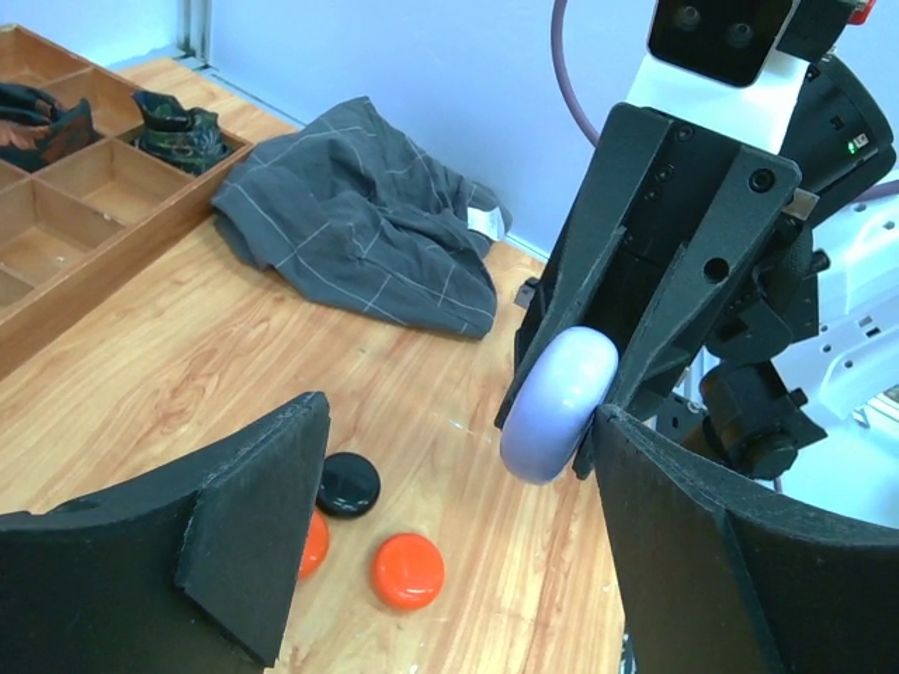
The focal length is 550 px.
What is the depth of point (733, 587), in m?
0.071
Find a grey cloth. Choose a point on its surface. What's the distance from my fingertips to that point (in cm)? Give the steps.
Where the fingertips would meet: at (455, 410), depth ≈ 14.9 cm
Grey cloth: at (339, 204), depth ≈ 51.8 cm
Ahead = object depth − fingertip depth = 51.8 − 14.9 = 36.9 cm
Right of the fingertips ≈ -11.2 cm
Down from the fingertips ≈ -14.8 cm
Distance = √(ahead² + right² + down²) = √(36.9² + (-11.2)² + (-14.8)²) = 41.3 cm
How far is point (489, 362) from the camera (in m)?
0.535
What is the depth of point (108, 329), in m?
0.411
